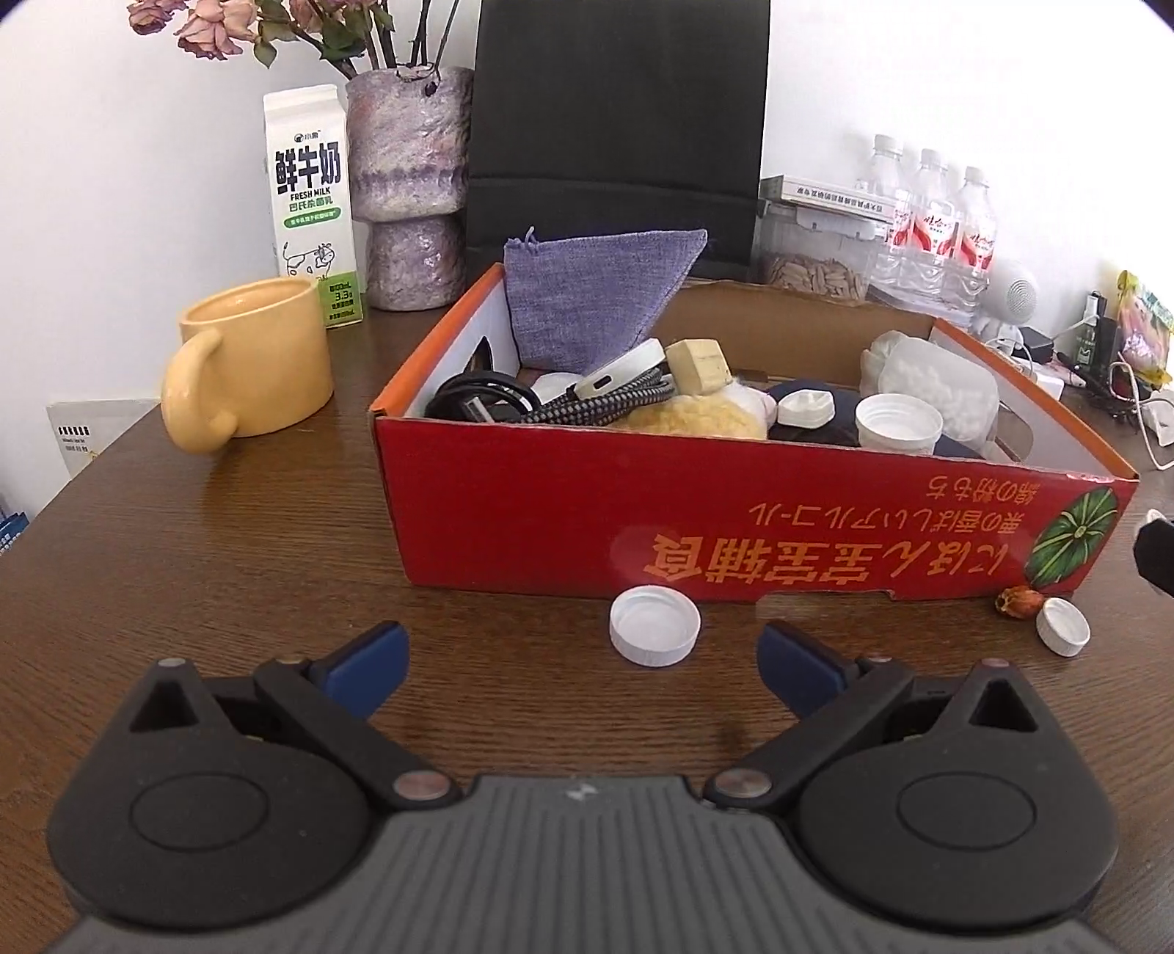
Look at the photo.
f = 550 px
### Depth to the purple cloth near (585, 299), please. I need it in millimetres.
Approximately 317 millimetres

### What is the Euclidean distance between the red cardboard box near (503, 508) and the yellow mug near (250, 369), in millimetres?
Approximately 203 millimetres

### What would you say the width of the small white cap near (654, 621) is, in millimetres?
Approximately 30 millimetres

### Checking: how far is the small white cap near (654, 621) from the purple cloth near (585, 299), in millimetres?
Approximately 212 millimetres

